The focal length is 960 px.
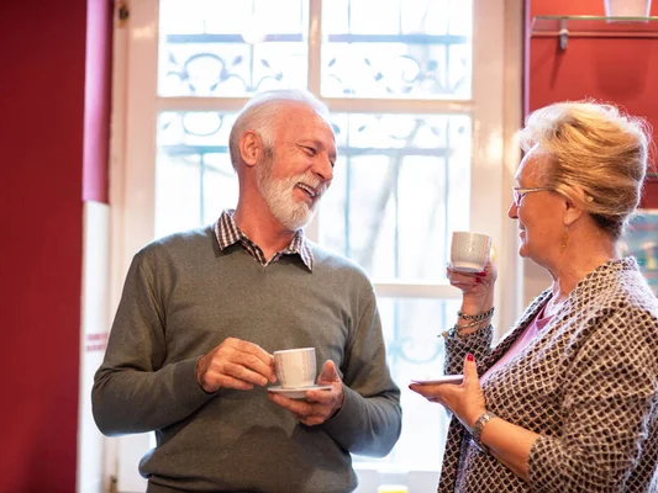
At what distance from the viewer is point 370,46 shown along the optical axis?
10.1ft

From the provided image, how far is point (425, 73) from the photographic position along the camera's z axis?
306 centimetres

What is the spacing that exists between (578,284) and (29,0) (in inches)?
77.9

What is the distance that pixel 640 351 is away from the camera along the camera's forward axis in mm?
1618

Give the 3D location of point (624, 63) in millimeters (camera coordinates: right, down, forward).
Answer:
(870, -541, 2831)

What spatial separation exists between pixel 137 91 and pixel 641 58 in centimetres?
156

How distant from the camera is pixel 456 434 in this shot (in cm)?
204

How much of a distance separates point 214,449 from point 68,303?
3.11 ft

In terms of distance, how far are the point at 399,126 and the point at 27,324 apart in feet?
4.27

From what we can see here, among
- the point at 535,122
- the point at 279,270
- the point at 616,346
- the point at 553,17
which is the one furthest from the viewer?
the point at 553,17

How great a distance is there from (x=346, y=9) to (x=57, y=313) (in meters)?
1.32

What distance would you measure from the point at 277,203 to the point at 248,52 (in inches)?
39.8

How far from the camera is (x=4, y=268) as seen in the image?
9.42ft

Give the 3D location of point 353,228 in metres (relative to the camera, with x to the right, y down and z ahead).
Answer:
(0.08, -0.06, 3.05)

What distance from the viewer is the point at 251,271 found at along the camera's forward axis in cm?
225

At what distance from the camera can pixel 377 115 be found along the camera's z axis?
3.06 meters

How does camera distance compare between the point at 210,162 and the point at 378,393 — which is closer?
the point at 378,393

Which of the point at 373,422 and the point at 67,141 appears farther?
the point at 67,141

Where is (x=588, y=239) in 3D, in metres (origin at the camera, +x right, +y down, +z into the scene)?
(0.50, -0.01, 1.85)

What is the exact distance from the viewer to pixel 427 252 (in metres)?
3.04

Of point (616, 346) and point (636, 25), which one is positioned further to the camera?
point (636, 25)

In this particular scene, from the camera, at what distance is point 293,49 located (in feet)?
10.2

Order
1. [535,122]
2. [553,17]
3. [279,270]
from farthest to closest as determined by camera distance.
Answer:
[553,17] → [279,270] → [535,122]
